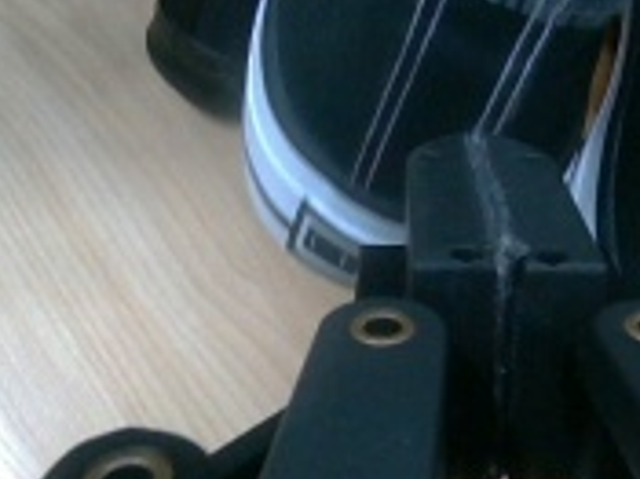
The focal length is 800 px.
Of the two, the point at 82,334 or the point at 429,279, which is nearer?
the point at 429,279

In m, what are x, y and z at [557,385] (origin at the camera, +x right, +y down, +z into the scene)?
(0.025, 0.015, 0.083)

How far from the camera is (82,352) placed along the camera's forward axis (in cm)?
35.3

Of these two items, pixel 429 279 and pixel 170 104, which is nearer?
pixel 429 279

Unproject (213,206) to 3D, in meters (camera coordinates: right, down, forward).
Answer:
(-0.050, -0.017, 0.388)

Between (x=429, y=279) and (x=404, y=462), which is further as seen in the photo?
(x=429, y=279)

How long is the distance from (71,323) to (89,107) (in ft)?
0.375

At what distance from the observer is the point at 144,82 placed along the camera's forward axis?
41.7 cm

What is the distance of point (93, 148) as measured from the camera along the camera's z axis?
0.397 m

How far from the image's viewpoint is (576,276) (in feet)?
0.263

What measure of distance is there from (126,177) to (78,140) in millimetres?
32

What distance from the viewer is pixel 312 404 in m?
0.067

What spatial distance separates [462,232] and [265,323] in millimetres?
282

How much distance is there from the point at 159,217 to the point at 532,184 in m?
0.300

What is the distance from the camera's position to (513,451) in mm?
85

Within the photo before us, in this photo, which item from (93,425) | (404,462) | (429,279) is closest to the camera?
(404,462)

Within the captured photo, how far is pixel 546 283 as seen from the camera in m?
0.080

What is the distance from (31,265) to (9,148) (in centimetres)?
6.4

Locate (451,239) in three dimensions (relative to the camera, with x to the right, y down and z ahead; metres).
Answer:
(0.015, 0.000, 0.088)

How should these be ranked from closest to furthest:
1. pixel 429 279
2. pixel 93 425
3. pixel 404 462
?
pixel 404 462
pixel 429 279
pixel 93 425

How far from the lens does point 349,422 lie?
6.4 centimetres

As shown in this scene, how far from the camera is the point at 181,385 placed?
35.0 cm
